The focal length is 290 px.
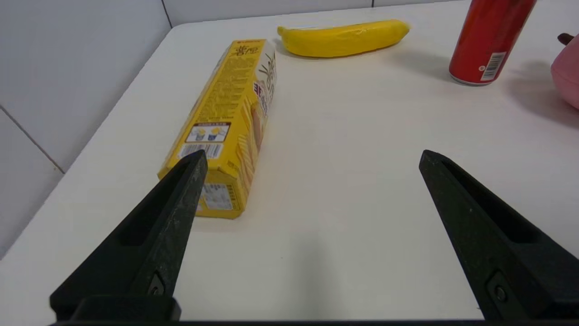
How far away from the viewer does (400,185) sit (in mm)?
254

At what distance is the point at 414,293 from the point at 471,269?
11.9cm

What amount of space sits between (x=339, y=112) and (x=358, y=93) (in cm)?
4.7

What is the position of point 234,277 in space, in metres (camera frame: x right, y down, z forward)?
(-0.040, 0.082, 0.211)

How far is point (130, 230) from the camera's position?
0.081m

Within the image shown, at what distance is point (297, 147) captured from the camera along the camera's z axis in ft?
0.983

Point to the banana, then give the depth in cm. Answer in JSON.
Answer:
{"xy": [344, 38], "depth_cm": 40.4}

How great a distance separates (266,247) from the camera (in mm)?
225

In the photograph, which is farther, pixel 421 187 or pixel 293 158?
pixel 293 158

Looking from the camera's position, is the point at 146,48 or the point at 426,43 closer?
the point at 426,43

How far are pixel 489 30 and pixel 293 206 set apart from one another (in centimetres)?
28.0

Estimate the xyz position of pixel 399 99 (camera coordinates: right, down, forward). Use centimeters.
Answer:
(13.0, -7.7, 34.2)

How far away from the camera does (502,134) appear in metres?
0.288

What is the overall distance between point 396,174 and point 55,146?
34.8 cm

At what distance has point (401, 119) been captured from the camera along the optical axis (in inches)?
12.46

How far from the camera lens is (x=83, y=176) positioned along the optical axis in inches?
11.74

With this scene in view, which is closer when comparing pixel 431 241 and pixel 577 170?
pixel 431 241

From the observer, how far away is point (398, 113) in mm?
324
